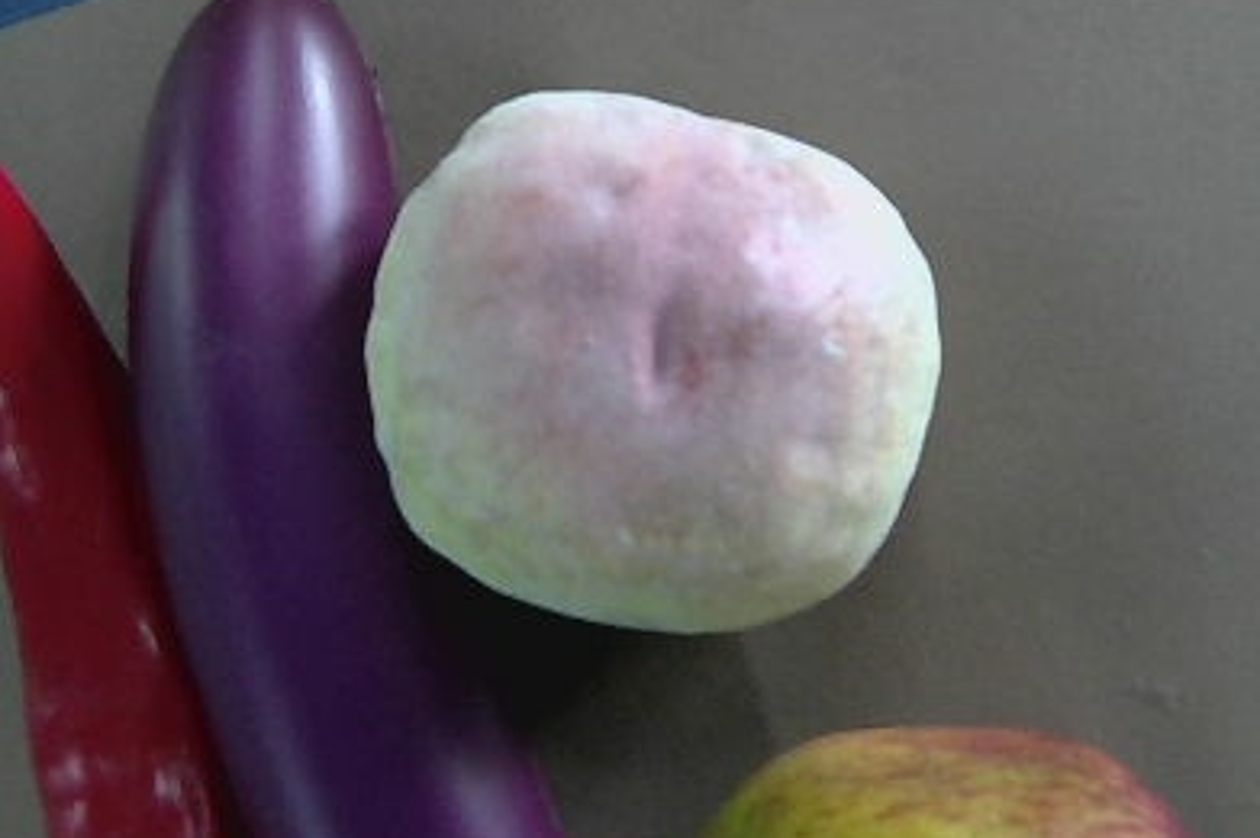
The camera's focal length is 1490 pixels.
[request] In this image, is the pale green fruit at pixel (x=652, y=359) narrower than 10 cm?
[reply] yes
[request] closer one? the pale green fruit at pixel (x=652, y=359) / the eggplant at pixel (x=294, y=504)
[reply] pale green fruit
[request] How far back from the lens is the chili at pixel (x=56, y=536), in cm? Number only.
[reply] 23.1
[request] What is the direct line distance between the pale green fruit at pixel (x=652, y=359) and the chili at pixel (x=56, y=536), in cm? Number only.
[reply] 11.1
